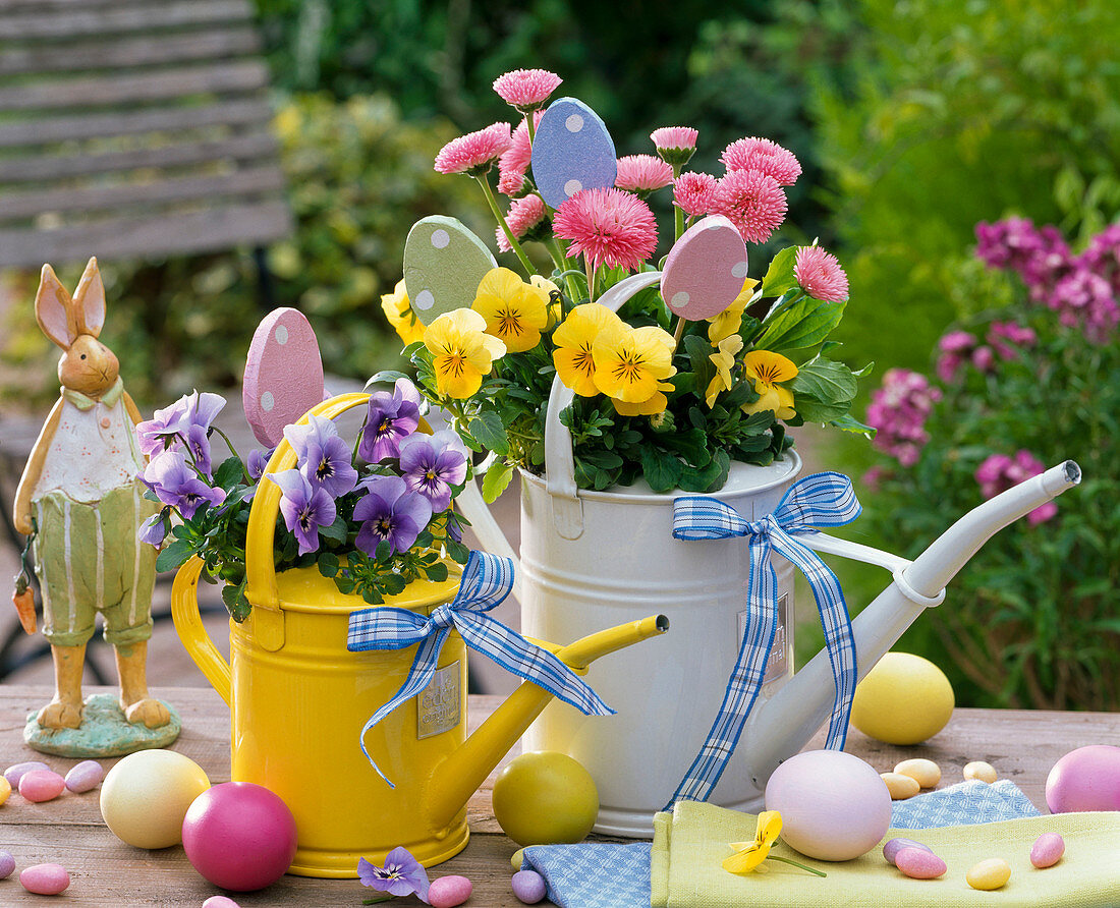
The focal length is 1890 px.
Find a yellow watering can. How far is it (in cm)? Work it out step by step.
Position in the image: (343, 693)
Edge pixels: (194, 559), (467, 831)
Span in pixels = √((467 − 194)² + (831 − 559)²) = 385 px
Real span ≈ 16.9 cm
Distance from the camera = focal length × real span / span in pixels = 1890 × 16.9 / 385 = 83.0 cm
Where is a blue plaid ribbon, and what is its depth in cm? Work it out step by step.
Position in the image: (761, 607)
Edge pixels: (707, 798), (801, 479)
Span in pixels = √((801 − 707)² + (798 − 479)²) = 333 px
Real span ≈ 14.8 cm
Distance from the camera = focal length × real span / span in pixels = 1890 × 14.8 / 333 = 84.0 cm
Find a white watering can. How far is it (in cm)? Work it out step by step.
Position in the image: (704, 617)
Edge pixels: (528, 635), (1079, 478)
Span in pixels = √((1079 − 528)² + (635 − 478)²) = 573 px
Real span ≈ 25.9 cm
Distance from the camera = focal length × real span / span in pixels = 1890 × 25.9 / 573 = 85.4 cm
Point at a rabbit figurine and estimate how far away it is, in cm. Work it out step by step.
Position in the image: (88, 511)
Edge pixels: (80, 722), (91, 259)
Span in pixels = √((91 − 80)² + (722 − 259)²) = 463 px
Real span ≈ 22.2 cm
Distance from the camera = focal length × real span / span in pixels = 1890 × 22.2 / 463 = 90.6 cm
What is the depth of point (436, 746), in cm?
84.2
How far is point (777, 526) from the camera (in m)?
0.849
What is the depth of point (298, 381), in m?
0.859
